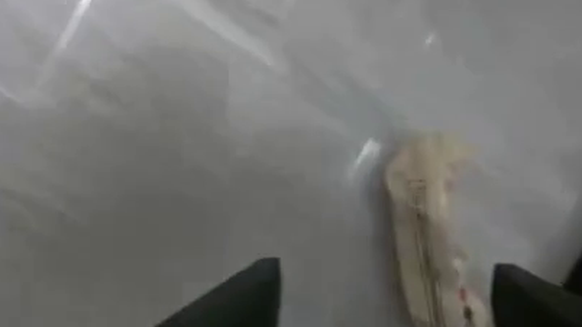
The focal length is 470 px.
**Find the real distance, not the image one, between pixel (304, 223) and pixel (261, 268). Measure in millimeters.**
66 millimeters

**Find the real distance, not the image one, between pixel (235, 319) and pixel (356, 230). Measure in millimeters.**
102 millimeters

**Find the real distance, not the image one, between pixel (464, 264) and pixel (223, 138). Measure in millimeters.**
107 millimeters

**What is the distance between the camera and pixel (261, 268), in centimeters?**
9.9 centimeters

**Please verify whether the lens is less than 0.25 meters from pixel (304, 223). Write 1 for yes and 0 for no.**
1

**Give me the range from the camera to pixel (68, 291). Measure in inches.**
5.8 inches

